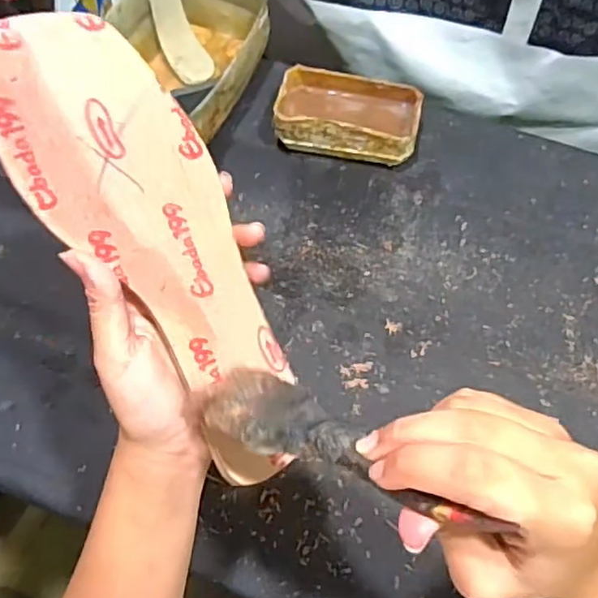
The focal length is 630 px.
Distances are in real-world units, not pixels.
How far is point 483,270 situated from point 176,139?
13.54 inches

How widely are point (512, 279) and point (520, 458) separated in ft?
1.219

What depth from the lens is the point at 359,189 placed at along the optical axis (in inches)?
23.12

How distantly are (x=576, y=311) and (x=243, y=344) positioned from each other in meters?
0.344

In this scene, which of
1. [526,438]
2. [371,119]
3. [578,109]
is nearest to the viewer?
[526,438]

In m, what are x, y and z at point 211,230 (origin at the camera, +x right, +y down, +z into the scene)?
(-0.043, -0.034, 0.319)

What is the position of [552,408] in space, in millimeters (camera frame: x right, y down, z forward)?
(198, 86, 482)

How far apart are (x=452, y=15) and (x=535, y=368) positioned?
435 millimetres

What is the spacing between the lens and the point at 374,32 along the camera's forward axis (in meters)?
0.761

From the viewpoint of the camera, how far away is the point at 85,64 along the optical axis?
0.933 feet

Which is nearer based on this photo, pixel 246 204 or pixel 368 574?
pixel 368 574

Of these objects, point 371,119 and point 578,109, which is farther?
point 578,109

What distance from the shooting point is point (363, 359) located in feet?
1.660

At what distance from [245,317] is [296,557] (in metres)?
0.210

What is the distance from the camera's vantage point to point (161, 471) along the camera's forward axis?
0.312 meters

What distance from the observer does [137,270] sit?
298 mm

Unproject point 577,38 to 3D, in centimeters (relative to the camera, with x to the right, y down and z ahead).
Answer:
(29.9, -27.8, 68.6)

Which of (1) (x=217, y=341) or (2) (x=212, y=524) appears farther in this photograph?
(2) (x=212, y=524)

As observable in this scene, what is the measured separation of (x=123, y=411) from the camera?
0.295m

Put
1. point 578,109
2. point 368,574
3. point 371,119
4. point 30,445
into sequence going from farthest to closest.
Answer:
point 578,109 > point 371,119 > point 30,445 > point 368,574

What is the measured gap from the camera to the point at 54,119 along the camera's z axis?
0.921ft

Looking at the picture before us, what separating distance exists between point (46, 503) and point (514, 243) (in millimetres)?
444

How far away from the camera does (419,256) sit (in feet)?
1.883
